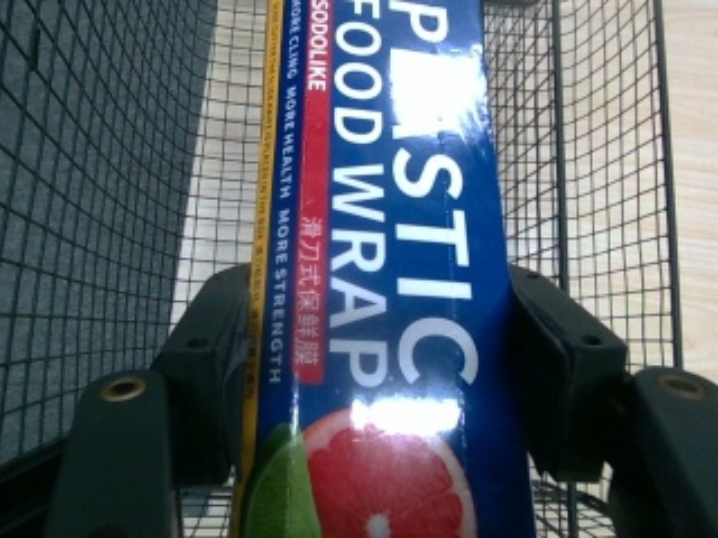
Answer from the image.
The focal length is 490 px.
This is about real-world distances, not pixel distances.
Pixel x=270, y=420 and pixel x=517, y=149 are 33.2 centimetres apart.
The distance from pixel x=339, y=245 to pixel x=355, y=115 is 2.8 centimetres.
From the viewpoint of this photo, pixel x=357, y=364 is 8.1 centimetres away.
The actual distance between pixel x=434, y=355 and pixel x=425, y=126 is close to 4.6 centimetres.
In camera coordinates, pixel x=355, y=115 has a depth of 9.6 centimetres.
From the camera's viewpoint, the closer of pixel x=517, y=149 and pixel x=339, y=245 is pixel x=339, y=245.
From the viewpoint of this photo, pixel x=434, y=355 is 8.5 centimetres away.
